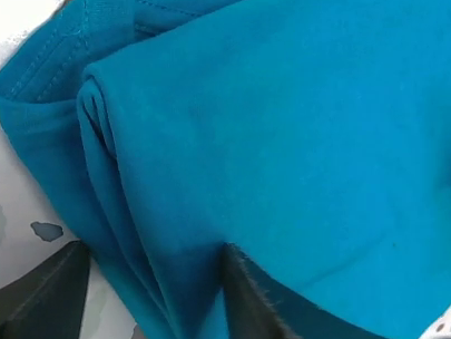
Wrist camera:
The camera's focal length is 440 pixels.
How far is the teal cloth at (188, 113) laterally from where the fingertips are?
right by 1.2 centimetres
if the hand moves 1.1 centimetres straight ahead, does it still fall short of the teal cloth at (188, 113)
yes
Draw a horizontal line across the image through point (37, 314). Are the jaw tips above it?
yes
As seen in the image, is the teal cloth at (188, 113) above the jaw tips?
yes
